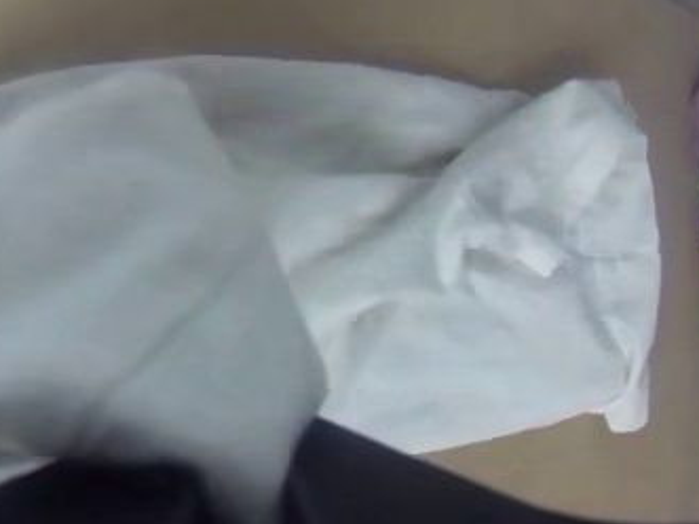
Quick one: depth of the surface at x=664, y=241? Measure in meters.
0.578 meters.

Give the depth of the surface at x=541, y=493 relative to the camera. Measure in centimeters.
43.1 centimeters.

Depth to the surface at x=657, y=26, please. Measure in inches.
24.2 inches.

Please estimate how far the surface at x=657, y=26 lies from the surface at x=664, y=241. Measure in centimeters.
20.4 centimeters.

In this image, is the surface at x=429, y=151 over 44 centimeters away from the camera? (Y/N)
N.

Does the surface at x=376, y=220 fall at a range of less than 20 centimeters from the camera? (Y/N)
N.

